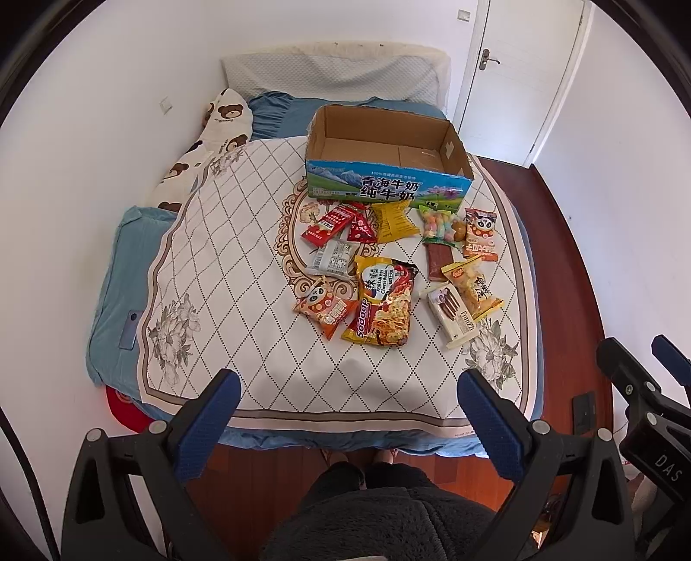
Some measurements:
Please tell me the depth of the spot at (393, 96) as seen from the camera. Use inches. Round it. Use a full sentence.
Seen from the camera, the spot at (393, 96) lies at a depth of 52 inches.

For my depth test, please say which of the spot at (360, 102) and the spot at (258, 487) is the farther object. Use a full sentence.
Measured from the camera, the farther of the spot at (360, 102) and the spot at (258, 487) is the spot at (360, 102).

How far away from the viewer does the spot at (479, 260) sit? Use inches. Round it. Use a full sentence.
The estimated depth of the spot at (479, 260) from the camera is 18 inches.

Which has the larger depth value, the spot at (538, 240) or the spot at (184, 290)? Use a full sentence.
Of the spot at (538, 240) and the spot at (184, 290), the more distant from the viewpoint is the spot at (538, 240).

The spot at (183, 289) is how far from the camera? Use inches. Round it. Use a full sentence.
From where the picture was taken, the spot at (183, 289) is about 18 inches away.

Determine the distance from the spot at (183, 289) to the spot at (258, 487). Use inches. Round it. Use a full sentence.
From the spot at (183, 289) to the spot at (258, 487) it is 37 inches.

